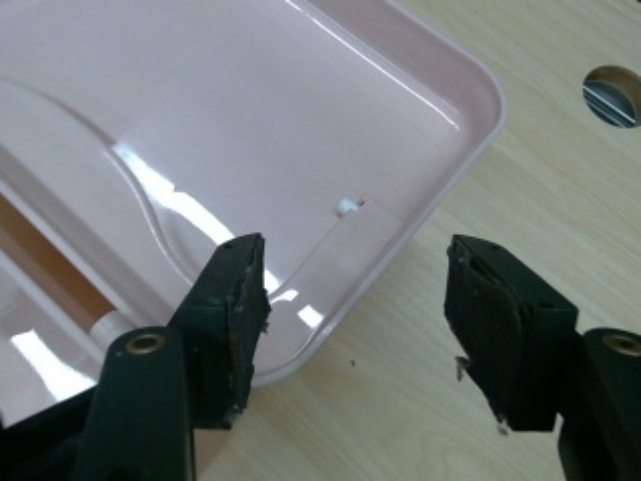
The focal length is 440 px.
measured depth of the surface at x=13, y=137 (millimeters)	144
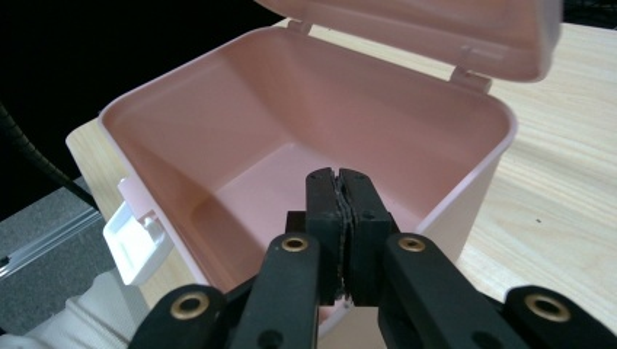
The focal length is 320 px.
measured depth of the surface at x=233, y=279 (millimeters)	247
